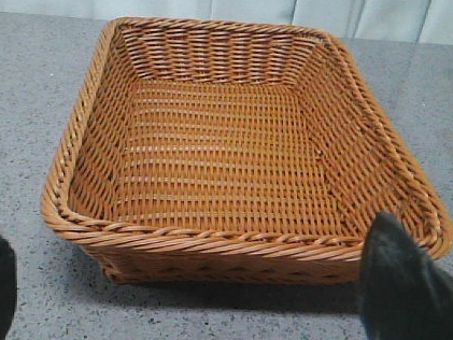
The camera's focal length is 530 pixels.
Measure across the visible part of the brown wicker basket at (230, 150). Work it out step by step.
Real span ≈ 24.0 cm
Edges: (59, 149), (408, 151)
Span in pixels = √((408 − 59)² + (151 − 149)²) = 349 px
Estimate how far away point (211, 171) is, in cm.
43.0
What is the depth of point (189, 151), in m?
0.453
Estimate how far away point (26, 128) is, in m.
0.477
